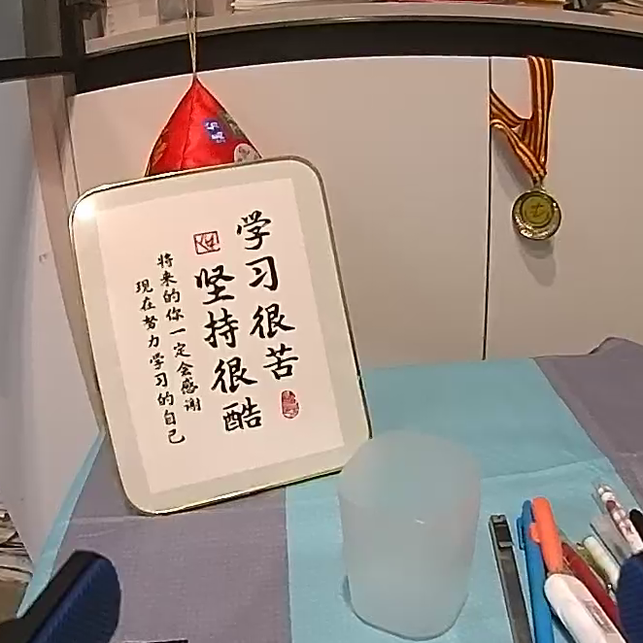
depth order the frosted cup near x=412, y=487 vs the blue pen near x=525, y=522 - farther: The blue pen.
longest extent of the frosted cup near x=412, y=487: 11.6 centimetres.
